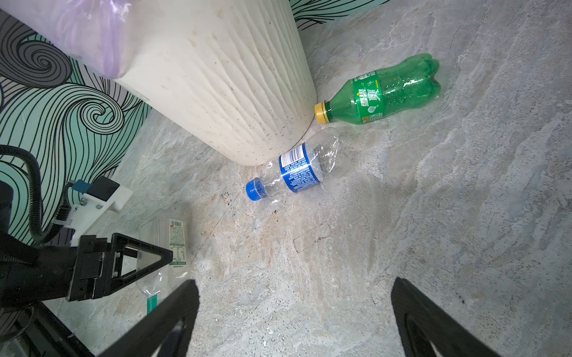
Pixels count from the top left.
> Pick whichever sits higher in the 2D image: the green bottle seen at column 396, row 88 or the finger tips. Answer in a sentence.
In the 2D image, the green bottle seen at column 396, row 88 appears higher than the finger tips.
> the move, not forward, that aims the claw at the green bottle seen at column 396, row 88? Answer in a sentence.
Translate 13.1cm to the right and 6.5cm up.
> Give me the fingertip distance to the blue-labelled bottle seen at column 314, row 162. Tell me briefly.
Approximately 17.8cm.
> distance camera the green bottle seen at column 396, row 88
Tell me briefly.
About 25.4cm from the camera.
